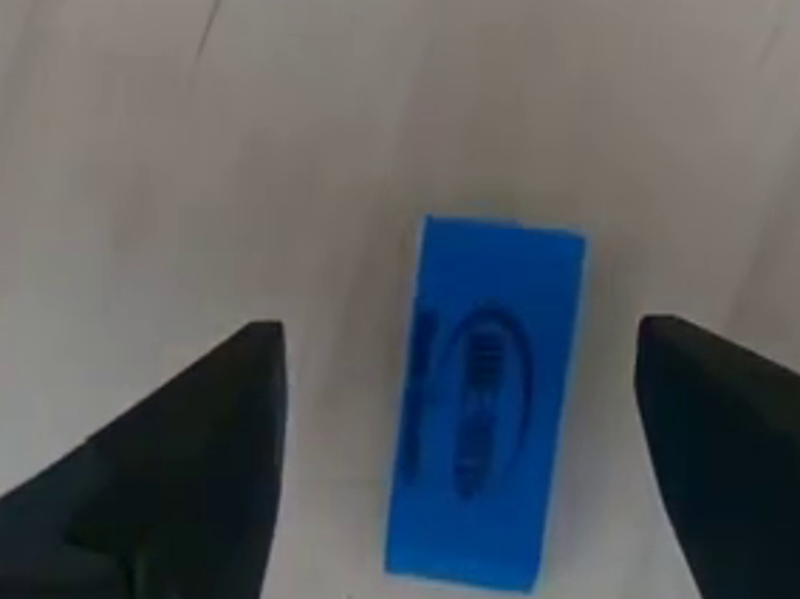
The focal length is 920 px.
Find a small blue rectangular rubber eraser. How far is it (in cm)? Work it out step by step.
Pixel: (496, 298)
Opposite edges: (460, 582), (506, 223)
Size in pixels = √((506 − 460)² + (582 − 223)²) = 362 px
Physical size ≈ 4.6 cm
Depth = focal length × physical size / size in pixels = 920 × 4.6 / 362 = 11.7 cm
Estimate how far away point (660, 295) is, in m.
0.112
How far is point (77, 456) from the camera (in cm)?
7.1
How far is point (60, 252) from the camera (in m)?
0.119
